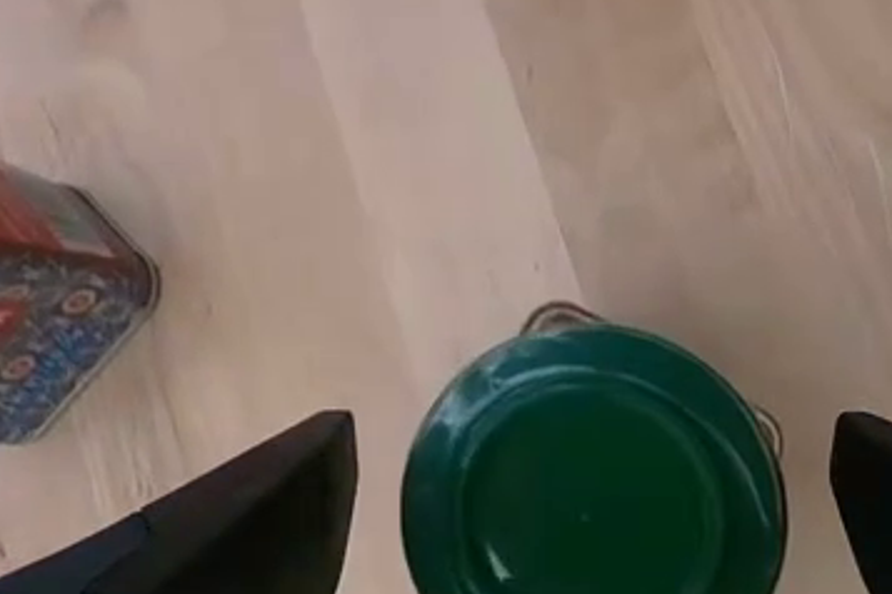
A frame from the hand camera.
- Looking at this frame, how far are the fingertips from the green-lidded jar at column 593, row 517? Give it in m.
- Around 0.019 m, I'd say.
